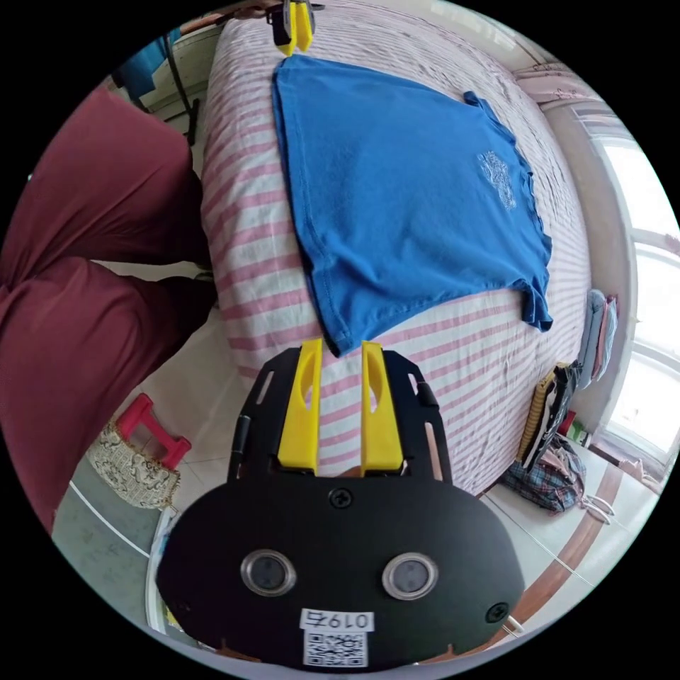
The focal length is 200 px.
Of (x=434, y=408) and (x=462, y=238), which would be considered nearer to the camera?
(x=434, y=408)

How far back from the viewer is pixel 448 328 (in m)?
0.253

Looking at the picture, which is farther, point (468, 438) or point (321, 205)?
point (468, 438)

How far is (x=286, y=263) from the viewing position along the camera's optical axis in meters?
0.165

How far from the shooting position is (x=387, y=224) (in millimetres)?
187

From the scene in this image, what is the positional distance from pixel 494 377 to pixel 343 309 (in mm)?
331

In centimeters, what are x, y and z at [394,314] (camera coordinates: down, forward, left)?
(-3.5, 21.5, -5.9)

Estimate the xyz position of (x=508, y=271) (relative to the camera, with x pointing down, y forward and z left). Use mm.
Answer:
(-131, 263, -294)

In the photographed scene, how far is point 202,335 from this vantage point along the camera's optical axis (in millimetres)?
676

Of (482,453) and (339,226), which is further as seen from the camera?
(482,453)

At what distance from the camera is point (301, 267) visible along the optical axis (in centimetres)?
17.0

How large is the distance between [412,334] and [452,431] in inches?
8.19

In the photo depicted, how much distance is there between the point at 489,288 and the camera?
256 mm

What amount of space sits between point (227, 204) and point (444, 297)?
0.892ft

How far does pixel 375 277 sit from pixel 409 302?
0.053 metres

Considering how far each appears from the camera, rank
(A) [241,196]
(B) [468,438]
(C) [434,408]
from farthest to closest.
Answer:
(B) [468,438], (A) [241,196], (C) [434,408]

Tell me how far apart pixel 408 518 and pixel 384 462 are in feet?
0.070

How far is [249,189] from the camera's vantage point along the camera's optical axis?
14.0 centimetres

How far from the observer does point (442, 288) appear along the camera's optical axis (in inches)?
9.12

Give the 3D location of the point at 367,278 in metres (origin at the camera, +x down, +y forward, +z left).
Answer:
(-0.068, 0.195, -0.027)

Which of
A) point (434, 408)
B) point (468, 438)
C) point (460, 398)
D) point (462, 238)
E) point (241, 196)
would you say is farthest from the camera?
point (468, 438)

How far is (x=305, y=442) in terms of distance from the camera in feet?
0.212

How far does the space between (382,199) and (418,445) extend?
0.742 feet
